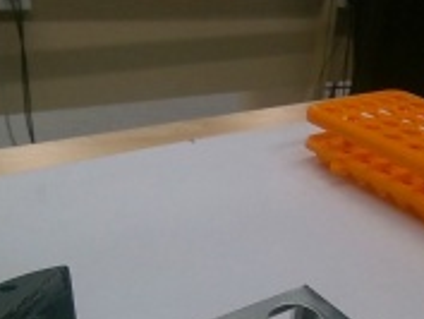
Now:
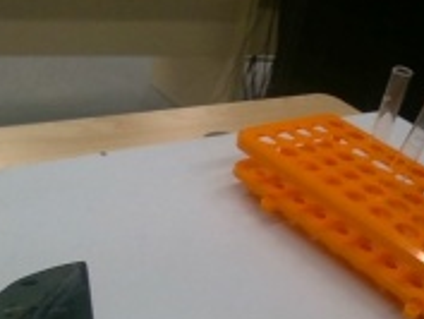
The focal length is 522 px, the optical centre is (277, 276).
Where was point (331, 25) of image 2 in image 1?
[405, 39]
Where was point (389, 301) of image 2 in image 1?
out of view
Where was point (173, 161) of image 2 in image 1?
[252, 144]
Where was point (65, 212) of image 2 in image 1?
[162, 182]
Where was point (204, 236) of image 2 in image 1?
[280, 196]
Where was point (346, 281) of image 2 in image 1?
[412, 226]
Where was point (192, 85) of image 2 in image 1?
hidden
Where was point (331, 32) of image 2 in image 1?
[405, 46]
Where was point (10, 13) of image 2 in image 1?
[113, 66]
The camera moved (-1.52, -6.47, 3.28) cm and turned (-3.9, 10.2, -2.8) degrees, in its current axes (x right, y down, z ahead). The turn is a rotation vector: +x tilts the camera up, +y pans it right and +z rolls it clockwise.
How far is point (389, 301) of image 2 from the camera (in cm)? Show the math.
Match in image 1: out of view, so can't triangulate
Depth ≈ 36.1 cm
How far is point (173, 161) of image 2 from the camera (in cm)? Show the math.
Match in image 1: (252, 144)
Lens distortion: small
Corrected for the turn = (252, 144) rotated by (3.9, -10.2, 2.8) degrees = (163, 98)
Disparity in y = 98 − 161 = -63 px
Pixels from centre = 98 − 276 = -178 px
Depth = (focal length × move down − pixels from centre × move ahead) ÷ disparity = (522 × (-6.47) − (-178) × 3.28) ÷ (-63) = (-3377.34 − (-583.84)) ÷ (-63) = -2793.5 ÷ (-63) = 44.3 cm
